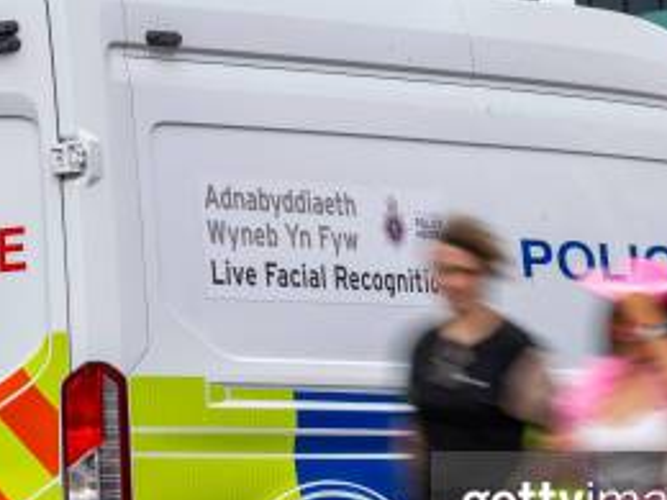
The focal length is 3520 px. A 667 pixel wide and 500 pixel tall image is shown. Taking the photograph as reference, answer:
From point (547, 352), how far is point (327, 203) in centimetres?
111

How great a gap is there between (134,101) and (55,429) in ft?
3.63

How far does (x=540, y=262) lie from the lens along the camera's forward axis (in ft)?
41.2

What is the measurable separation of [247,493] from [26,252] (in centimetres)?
109

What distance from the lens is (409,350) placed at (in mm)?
11531

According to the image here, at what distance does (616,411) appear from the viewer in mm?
10291

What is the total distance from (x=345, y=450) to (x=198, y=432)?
28.6 inches

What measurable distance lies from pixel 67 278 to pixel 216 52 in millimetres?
1108

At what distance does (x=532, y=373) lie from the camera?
34.3 feet

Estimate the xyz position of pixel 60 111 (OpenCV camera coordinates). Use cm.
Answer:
(-86, -43, 1102)

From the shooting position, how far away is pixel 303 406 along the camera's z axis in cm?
1156

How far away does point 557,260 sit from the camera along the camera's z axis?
1264cm

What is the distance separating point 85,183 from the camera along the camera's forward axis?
1096 centimetres

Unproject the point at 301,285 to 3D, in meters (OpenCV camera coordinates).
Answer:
(-0.11, 0.12, 11.68)

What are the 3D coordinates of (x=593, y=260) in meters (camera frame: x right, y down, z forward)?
(0.95, 0.04, 12.78)

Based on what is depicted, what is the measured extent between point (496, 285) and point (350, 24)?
42.1 inches

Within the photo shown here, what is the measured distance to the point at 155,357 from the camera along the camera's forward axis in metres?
11.1

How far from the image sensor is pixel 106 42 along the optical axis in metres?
11.2
